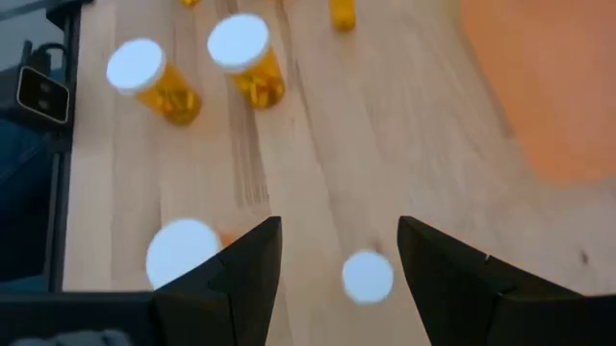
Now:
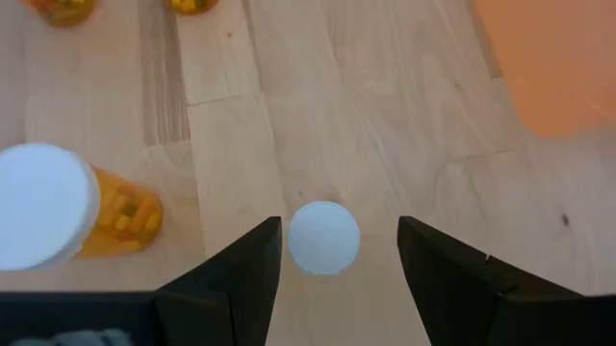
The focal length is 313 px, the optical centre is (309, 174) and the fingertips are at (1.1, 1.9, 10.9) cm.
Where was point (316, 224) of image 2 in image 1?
[361, 267]
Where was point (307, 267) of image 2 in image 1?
[354, 297]
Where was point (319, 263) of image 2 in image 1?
[362, 295]
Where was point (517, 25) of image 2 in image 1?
[526, 91]
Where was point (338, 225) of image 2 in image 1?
[376, 267]
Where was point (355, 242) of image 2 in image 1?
[388, 280]
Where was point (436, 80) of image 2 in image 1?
[457, 143]
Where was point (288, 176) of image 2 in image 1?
[342, 226]
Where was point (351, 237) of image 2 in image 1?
[385, 277]
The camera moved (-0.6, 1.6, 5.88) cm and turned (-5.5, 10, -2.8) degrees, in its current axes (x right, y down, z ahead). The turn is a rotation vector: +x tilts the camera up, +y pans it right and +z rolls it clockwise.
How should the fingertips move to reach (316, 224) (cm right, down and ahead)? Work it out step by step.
In image 1: (361, 267)
Lens distortion: small
With the camera's turn undone = (361, 267) rotated by (5.5, -10, 2.8) degrees = (302, 235)
Parallax in x = 302 - 316 = -14 px
Pixels from centre = 302 - 309 = -7 px
Depth = (focal length * move right - pixels from centre * move ahead) / parallax = (313 * (-0.6) - (-7) * 5.88) / (-14) = (-187.8 - (-41.16)) / (-14) = -146.64 / (-14) = 10.5 cm
Right of the camera = (x - centre x) * depth / focal length = (316 - 309) * 10.5 / 313 = 0.2 cm
Down from the camera = (y - centre y) * depth / focal length = (224 - 174) * 10.5 / 313 = 1.7 cm
From the fingertips = (right, down, depth) - fingertips = (0.2, 1.7, 10.5) - (1.1, 1.9, 10.9) = (-0.9, -0.2, -0.4) cm
Between the fingers? yes
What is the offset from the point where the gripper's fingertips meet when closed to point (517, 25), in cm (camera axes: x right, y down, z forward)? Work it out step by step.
In image 1: (526, 91)
Lens distortion: small
With the camera's turn undone = (526, 91) rotated by (5.5, -10, 2.8) degrees = (462, 77)
Parallax in x = 462 - 517 = -55 px
Pixels from centre = 462 - 309 = 153 px
Depth = (focal length * move right - pixels from centre * move ahead) / parallax = (313 * (-0.6) - 153 * 5.88) / (-55) = (-187.8 - 899.64) / (-55) = -1087.44 / (-55) = 19.8 cm
Right of the camera ≈ 13.3 cm
Down from the camera ≈ -9.6 cm
From the fingertips = (right, down, depth) - fingertips = (13.3, -9.6, 19.8) - (1.1, 1.9, 10.9) = (12.2, -11.5, 8.9) cm
Between the fingers? no
